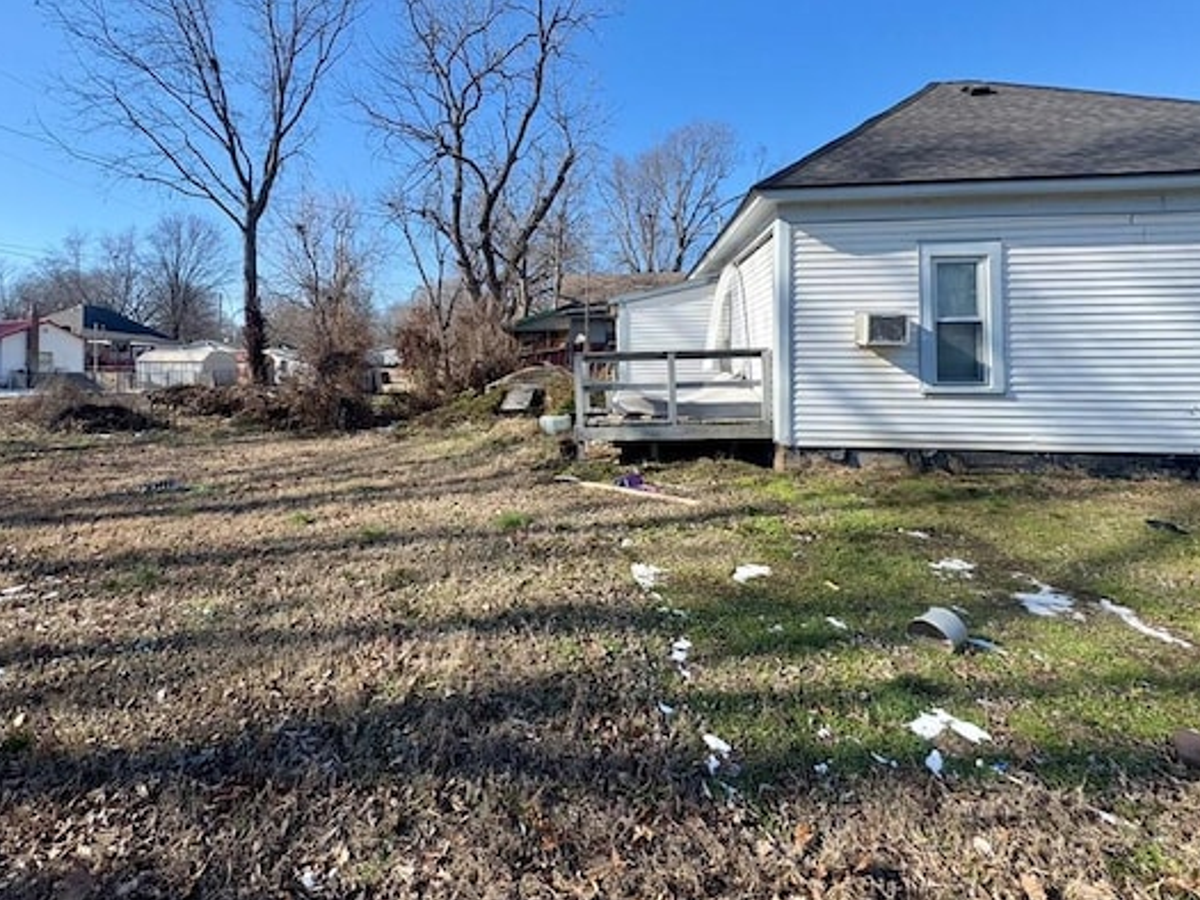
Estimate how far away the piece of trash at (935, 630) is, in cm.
319.7
